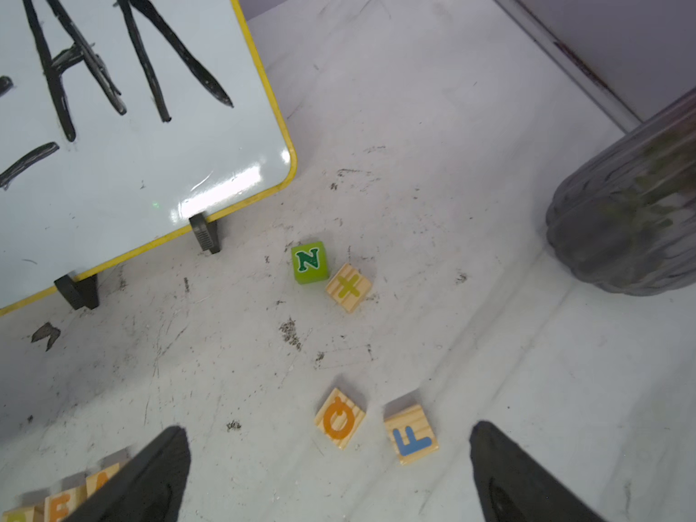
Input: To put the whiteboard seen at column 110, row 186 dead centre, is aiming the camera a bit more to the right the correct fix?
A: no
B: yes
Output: A: no
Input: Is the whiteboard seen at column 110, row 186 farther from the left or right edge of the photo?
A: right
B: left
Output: A: right
